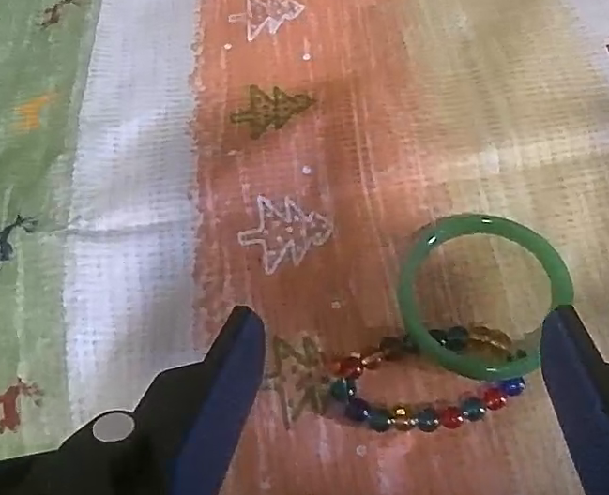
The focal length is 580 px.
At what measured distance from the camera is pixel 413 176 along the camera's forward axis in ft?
0.843

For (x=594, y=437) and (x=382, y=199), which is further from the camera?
(x=382, y=199)

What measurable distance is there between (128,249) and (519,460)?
0.191 metres

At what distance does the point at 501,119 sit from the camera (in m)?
0.260

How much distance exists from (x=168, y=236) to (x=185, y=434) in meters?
0.188

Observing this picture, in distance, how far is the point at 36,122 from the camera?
0.298 metres

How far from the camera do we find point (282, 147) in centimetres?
27.3

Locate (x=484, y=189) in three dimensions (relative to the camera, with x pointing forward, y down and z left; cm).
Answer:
(24.9, -2.5, -8.1)

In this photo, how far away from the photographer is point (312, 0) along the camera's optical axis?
309 mm

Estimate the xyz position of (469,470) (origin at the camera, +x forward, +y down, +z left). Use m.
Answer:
(0.207, 0.088, -0.061)

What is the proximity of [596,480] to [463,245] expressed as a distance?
173mm

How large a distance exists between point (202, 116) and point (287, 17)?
78 millimetres

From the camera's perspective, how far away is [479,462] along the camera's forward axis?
0.681 ft

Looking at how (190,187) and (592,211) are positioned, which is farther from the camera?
(190,187)

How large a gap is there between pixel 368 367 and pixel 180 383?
144 millimetres

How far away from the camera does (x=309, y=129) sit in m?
0.274

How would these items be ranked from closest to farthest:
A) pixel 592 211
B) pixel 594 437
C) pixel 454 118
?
pixel 594 437 < pixel 592 211 < pixel 454 118

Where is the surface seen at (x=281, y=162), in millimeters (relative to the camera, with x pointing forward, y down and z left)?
(270, -40, 11)

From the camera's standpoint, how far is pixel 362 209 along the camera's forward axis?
0.255 m

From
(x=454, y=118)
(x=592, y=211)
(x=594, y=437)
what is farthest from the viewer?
(x=454, y=118)

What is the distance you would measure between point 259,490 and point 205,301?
83 millimetres

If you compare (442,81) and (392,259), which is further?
(442,81)

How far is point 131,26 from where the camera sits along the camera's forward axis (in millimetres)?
316
